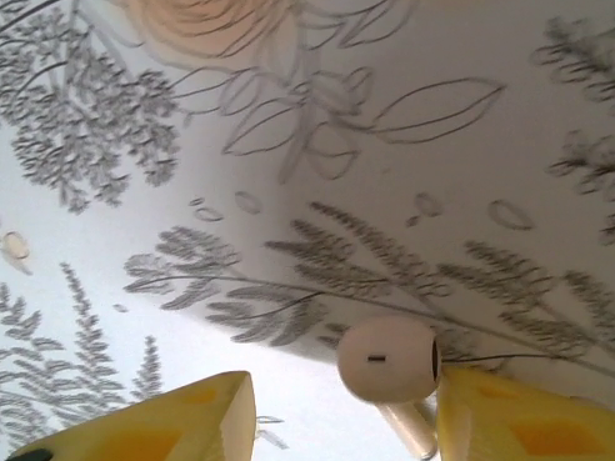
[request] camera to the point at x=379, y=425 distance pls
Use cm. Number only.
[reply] 10.2
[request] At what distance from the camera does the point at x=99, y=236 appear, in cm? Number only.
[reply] 11.6
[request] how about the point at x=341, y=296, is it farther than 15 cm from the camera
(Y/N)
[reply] N
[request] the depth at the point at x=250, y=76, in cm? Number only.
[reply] 8.5
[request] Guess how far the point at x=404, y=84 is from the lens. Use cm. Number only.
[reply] 7.5
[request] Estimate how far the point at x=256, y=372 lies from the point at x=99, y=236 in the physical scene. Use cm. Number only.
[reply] 4.8
